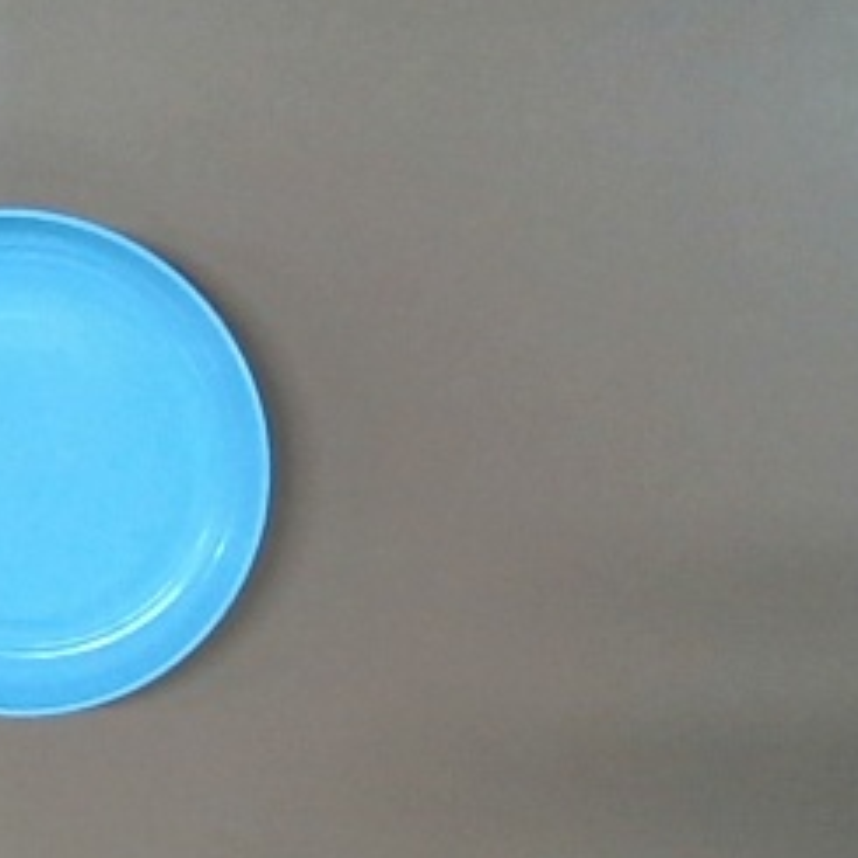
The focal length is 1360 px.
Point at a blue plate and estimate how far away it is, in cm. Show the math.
Location: (8, 418)
Opposite edges: (14, 211), (14, 712)
Size in the image = 712 - 211 = 501 px
True size ≈ 20.0 cm
Distance = focal length * true size / size in the image = 1360 * 20.0 / 501 = 54.3 cm
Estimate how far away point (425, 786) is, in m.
0.575
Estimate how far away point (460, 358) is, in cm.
53.8
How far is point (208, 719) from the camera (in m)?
0.572
